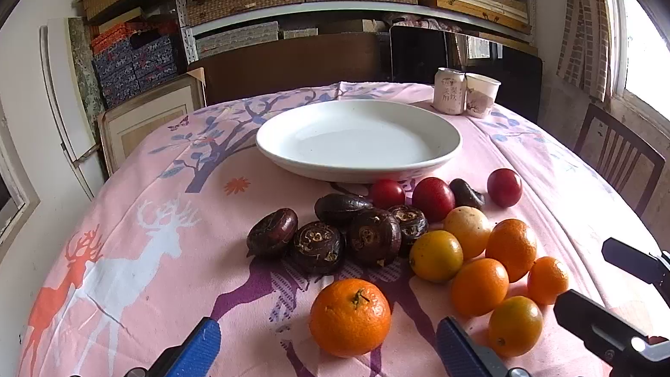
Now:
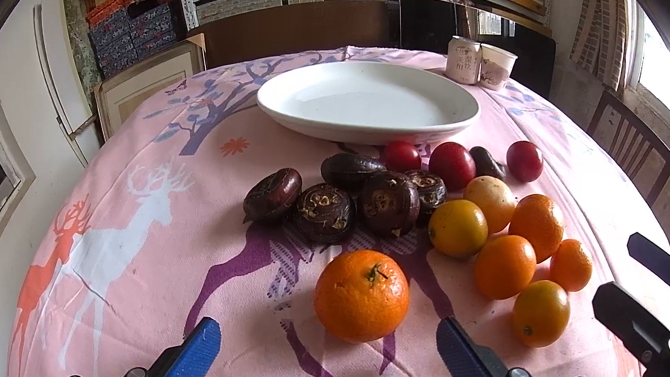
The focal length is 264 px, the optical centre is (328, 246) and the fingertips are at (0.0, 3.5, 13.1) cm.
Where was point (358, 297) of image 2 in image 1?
[344, 317]
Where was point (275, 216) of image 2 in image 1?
[275, 251]
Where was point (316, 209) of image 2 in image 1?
[311, 244]
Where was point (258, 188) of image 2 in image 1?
[260, 226]
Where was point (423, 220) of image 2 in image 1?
[405, 251]
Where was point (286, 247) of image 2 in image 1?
[285, 278]
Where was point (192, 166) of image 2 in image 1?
[198, 203]
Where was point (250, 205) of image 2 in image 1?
[253, 242]
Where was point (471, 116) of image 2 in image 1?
[452, 149]
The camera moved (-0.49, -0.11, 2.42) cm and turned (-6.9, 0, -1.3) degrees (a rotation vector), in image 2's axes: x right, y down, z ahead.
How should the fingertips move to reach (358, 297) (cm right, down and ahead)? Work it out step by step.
Same point in image 1: (344, 317)
Lens distortion: small
Corrected for the turn = (344, 317) rotated by (6.9, 0, 1.3) degrees = (342, 284)
Parallax in x = 342 - 358 = -16 px
Pixels from centre = 342 - 328 = 14 px
Depth = (focal length * move right - pixels from centre * move ahead) / parallax = (264 * (-0.49) - 14 * 2.42) / (-16) = (-129.36 - 33.88) / (-16) = -163.24 / (-16) = 10.2 cm
Right of the camera = (x - centre x) * depth / focal length = (358 - 328) * 10.2 / 264 = 1.2 cm
Down from the camera = (y - centre y) * depth / focal length = (297 - 246) * 10.2 / 264 = 2.0 cm
From the fingertips = (right, down, depth) - fingertips = (1.2, 2.0, 10.2) - (0.0, 3.5, 13.1) = (1.2, -1.5, -2.9) cm
If I closed now, would that point be between the fingertips? no
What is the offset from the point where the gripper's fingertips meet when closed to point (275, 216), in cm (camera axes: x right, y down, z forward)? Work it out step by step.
Same point in image 1: (275, 251)
Lens distortion: small
Corrected for the turn = (275, 251) rotated by (6.9, 0, 1.3) degrees = (275, 218)
Parallax in y = 218 - 216 = 2 px, too small to triangulate
Depth ≈ 16.3 cm
Right of the camera = (x - centre x) * depth / focal length = (275 - 328) * 16.3 / 264 = -3.3 cm
Down from the camera = (y - centre y) * depth / focal length = (216 - 246) * 16.3 / 264 = -1.9 cm
From the fingertips = (right, down, depth) - fingertips = (-3.3, -1.9, 16.3) - (0.0, 3.5, 13.1) = (-3.3, -5.4, 3.2) cm
If I closed now, would that point be between the fingertips? no
